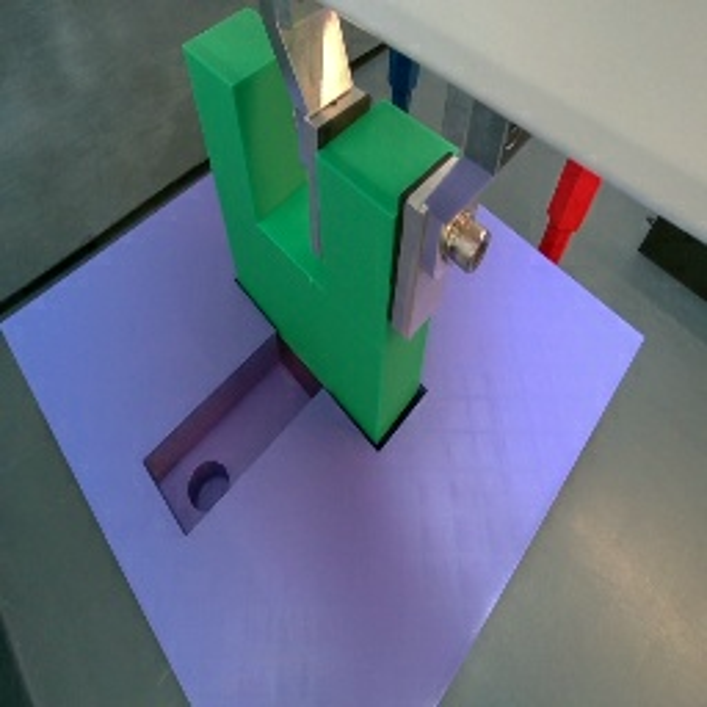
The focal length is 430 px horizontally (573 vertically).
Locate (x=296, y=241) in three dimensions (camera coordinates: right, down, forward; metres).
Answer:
(-0.019, -0.034, 0.172)

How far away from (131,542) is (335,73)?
149 millimetres

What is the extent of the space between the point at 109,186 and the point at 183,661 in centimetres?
25.9

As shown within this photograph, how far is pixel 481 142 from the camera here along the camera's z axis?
10.0cm

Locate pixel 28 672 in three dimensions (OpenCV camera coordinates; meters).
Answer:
(-0.144, 0.108, 0.196)

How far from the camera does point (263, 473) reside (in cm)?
18.3

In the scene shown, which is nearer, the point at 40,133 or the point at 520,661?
the point at 520,661

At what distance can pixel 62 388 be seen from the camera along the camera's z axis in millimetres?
198

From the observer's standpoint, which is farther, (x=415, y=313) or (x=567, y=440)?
(x=567, y=440)

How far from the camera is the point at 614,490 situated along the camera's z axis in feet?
0.78

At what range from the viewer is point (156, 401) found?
7.72 inches

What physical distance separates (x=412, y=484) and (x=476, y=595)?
4.0 centimetres

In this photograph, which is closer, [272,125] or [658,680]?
[272,125]

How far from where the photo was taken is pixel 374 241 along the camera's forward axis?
124mm

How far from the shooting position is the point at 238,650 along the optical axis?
154mm

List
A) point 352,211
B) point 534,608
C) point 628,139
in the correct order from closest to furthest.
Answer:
point 628,139, point 352,211, point 534,608

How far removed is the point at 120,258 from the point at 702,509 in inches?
13.12

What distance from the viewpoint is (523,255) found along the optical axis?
0.24 metres

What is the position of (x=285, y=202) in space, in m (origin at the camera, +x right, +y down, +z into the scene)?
(-0.025, -0.049, 0.182)

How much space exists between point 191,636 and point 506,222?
0.29 metres

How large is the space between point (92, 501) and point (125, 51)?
25.2cm

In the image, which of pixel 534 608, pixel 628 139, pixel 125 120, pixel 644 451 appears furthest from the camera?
pixel 125 120

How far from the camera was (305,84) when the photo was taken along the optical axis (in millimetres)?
120
